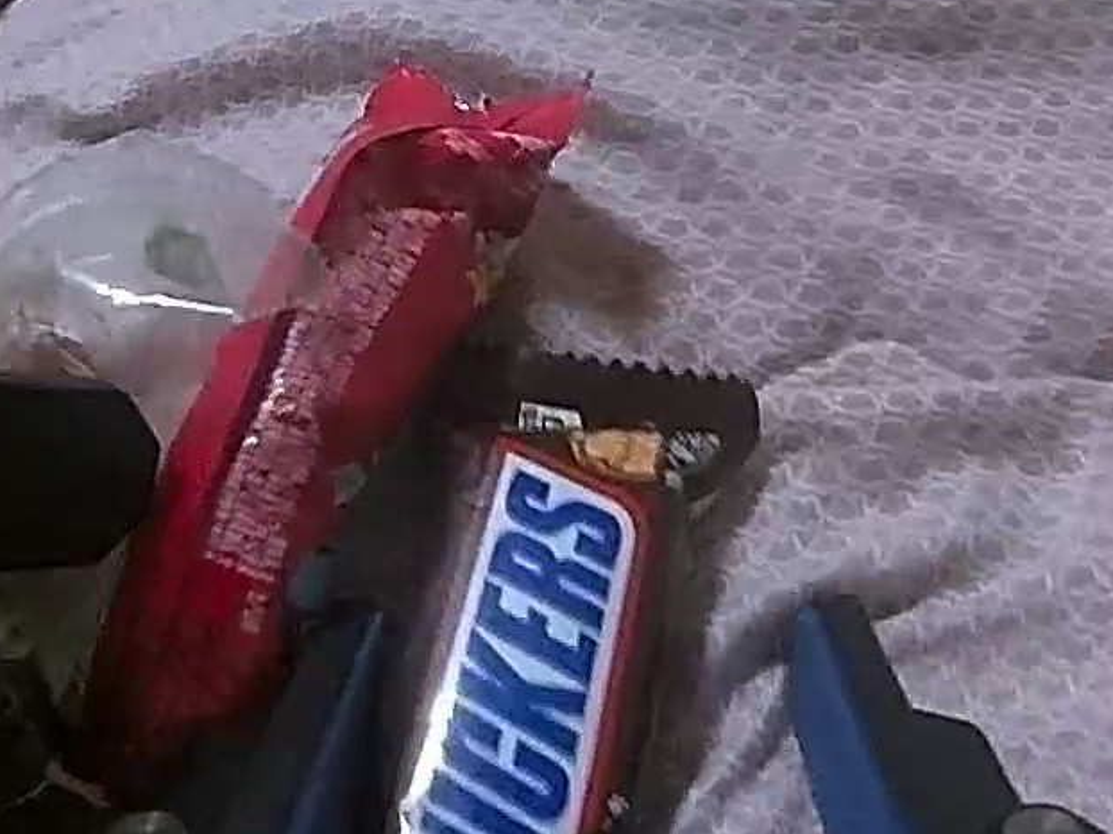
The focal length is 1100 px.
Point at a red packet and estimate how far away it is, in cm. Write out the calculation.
Position in the image: (417, 210)
Edge pixels: (213, 365), (374, 455)
Span in the image = √((374 - 213)² + (455 - 365)²) = 184 px
True span ≈ 2.0 cm
Depth = focal length · true span / span in the image = 1100 · 2.0 / 184 = 12.0 cm
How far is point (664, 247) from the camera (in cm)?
14.4
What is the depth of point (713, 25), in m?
0.16
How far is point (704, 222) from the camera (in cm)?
14.6
